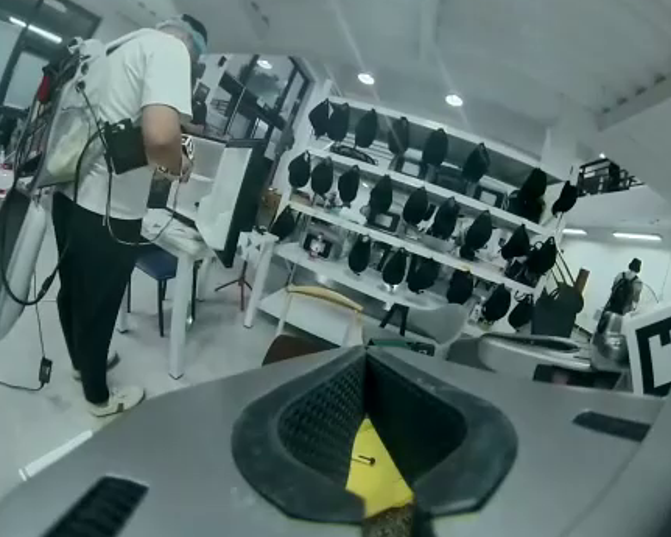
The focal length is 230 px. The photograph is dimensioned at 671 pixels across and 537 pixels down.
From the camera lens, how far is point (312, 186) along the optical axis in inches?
60.98

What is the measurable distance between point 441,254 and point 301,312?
1192 mm

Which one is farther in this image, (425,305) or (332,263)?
(332,263)

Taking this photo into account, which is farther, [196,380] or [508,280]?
[508,280]

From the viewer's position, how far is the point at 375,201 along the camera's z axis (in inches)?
56.46

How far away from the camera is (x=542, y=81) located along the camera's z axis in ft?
4.001

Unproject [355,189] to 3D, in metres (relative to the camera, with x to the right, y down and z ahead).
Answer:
(0.128, -0.516, 1.461)

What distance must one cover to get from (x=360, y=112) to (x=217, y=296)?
75.46 inches

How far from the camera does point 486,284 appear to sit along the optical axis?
4.685 ft

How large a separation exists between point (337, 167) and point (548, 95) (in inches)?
86.74

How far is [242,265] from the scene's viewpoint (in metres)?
2.681

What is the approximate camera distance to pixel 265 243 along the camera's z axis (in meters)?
1.496

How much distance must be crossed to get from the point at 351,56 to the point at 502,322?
120.86 inches

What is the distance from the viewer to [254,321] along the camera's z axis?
6.170ft

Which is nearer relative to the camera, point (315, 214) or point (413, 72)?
point (315, 214)

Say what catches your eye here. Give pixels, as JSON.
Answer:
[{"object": "person", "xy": [122, 196]}]

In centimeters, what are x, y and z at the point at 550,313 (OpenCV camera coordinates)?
(120.6, 30.1, 103.4)

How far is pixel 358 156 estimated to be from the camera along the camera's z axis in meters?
1.549
